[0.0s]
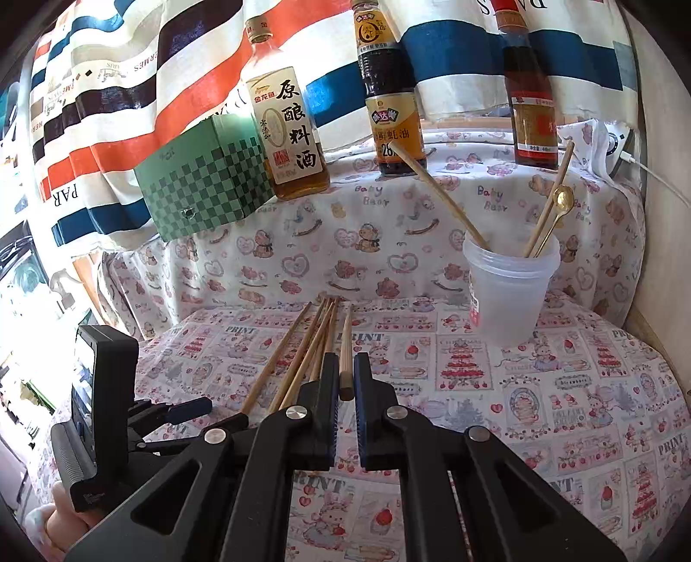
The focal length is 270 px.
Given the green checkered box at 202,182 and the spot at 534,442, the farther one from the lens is the green checkered box at 202,182.
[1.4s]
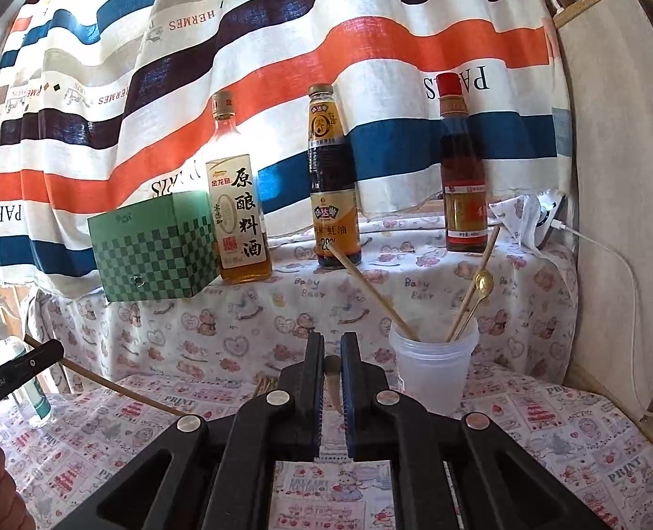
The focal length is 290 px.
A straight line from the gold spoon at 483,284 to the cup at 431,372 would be 10.8 centimetres long.
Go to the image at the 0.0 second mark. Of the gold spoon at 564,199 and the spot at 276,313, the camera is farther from the spot at 276,313.
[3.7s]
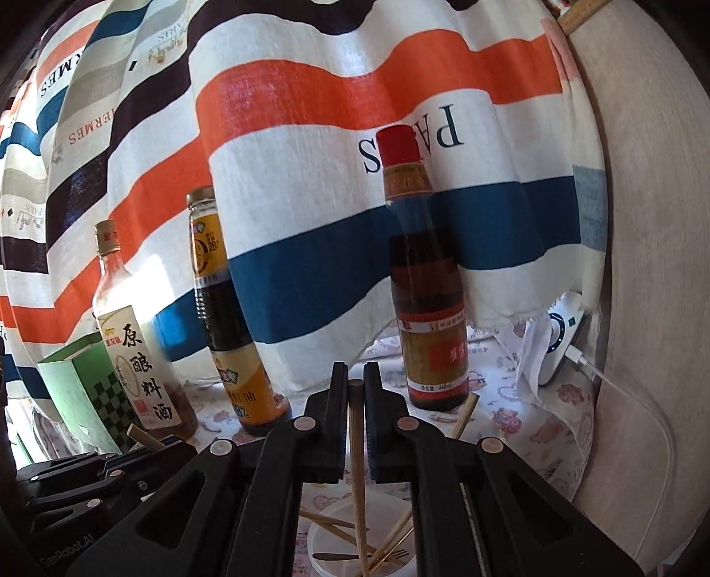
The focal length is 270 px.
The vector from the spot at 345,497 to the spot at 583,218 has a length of 32.2 centimetres.
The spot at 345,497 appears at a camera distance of 20.7 centimetres.
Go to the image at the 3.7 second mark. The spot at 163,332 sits 25.7 centimetres from the camera.
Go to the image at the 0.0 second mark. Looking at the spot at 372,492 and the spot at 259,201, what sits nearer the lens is the spot at 372,492.
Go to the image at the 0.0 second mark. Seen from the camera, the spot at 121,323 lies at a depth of 49.6 centimetres.
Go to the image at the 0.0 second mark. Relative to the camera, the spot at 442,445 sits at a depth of 6.3 centimetres.
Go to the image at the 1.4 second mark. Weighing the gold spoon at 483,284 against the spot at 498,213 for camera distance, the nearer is the gold spoon at 483,284.
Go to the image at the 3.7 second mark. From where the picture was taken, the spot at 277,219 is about 16.1 centimetres away.
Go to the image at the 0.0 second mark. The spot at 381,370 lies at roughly 24.4 centimetres from the camera.
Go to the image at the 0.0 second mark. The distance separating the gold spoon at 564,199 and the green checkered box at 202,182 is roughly 38.5 centimetres.
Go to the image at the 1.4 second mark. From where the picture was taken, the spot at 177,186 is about 41.2 centimetres away.
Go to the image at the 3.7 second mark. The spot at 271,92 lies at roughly 14.2 centimetres from the camera.
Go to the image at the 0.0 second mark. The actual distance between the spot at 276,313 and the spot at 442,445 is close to 32.9 centimetres.
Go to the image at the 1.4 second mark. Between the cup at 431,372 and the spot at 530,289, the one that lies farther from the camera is the spot at 530,289.
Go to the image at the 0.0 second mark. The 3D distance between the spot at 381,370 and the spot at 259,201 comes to 24.9 centimetres.
